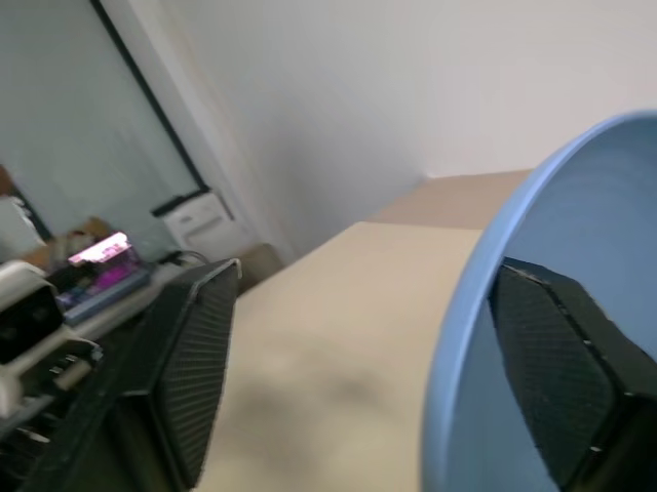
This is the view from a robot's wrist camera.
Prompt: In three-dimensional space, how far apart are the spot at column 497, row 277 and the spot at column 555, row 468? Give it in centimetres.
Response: 3.6 cm

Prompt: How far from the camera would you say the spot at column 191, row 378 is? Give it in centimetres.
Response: 6.8 cm

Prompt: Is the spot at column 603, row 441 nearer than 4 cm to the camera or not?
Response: no

